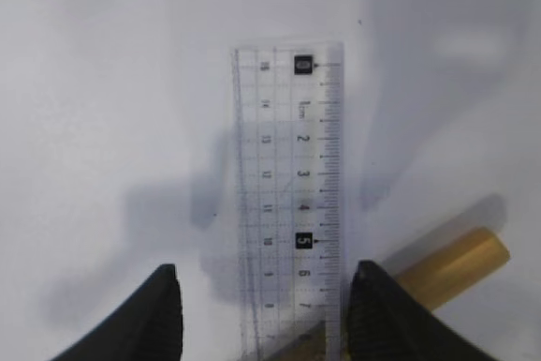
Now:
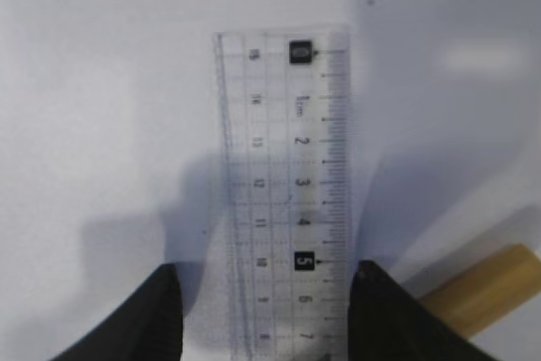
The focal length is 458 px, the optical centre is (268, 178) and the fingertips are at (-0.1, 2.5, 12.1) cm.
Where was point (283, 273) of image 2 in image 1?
[285, 251]
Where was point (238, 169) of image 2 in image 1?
[249, 162]
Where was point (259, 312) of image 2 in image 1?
[265, 285]
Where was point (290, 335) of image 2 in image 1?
[291, 304]
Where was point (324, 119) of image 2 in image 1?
[321, 120]
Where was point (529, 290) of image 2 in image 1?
[490, 266]
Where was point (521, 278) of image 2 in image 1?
[484, 256]
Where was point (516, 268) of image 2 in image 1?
[479, 246]
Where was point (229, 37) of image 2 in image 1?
[244, 52]
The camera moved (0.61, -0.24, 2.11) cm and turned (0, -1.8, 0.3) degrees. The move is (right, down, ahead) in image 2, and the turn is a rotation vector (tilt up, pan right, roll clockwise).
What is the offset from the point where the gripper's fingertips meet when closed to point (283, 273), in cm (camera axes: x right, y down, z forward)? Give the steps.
Match in image 1: (285, 251)
Lens distortion: small
Without the rotation = (285, 251) rotated by (0, 1.8, -0.3) degrees = (300, 251)
Shift in y = 251 − 273 = -22 px
Pixels from centre = 251 − 178 = 73 px
Depth = (focal length × move down − pixels from centre × move ahead) ÷ shift = (458 × (-0.24) − 73 × 2.11) ÷ (-22) = (-109.92 − 154.03) ÷ (-22) = -263.95 ÷ (-22) = 12.0 cm
Right of the camera = (x − centre x) × depth ÷ focal length = (283 − 268) × 12.0 ÷ 458 = 0.4 cm
Down from the camera = (y − centre y) × depth ÷ focal length = (273 − 178) × 12.0 ÷ 458 = 2.5 cm
Offset = (right, down, depth) − fingertips = (0.4, 2.5, 12.0) − (-0.1, 2.5, 12.1) = (0.5, 0.0, -0.1) cm
Between the fingers? yes
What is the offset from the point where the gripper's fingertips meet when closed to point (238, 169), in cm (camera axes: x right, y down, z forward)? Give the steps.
Match in image 1: (249, 162)
Lens distortion: small
Without the rotation = (249, 162) rotated by (0, 1.8, -0.3) degrees = (263, 162)
Shift in x = 263 − 238 = 25 px
Pixels from centre = 263 − 268 = -5 px
Depth = (focal length × move right − pixels from centre × move ahead) ÷ shift = (458 × 0.61 − (-5) × 2.11) ÷ 25 = (279.38 − (-10.55)) ÷ 25 = 289.93 ÷ 25 = 11.6 cm
Right of the camera = (x − centre x) × depth ÷ focal length = (238 − 268) × 11.6 ÷ 458 = -0.8 cm
Down from the camera = (y − centre y) × depth ÷ focal length = (169 − 178) × 11.6 ÷ 458 = -0.2 cm
Offset = (right, down, depth) − fingertips = (-0.8, -0.2, 11.6) − (-0.1, 2.5, 12.1) = (-0.7, -2.7, -0.5) cm
Between the fingers? no
